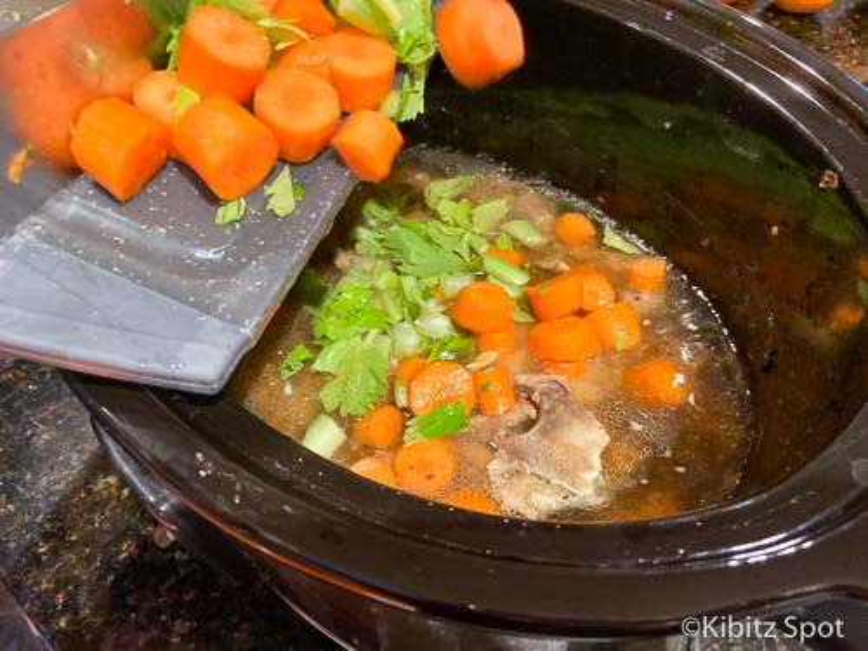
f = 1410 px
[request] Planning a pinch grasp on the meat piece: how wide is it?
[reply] 6.1 centimeters.
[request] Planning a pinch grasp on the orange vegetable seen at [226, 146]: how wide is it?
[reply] 3.2 centimeters.
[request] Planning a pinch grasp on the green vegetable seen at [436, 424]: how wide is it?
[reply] 1.2 centimeters.
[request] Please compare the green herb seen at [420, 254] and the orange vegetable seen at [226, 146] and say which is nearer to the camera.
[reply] The orange vegetable.
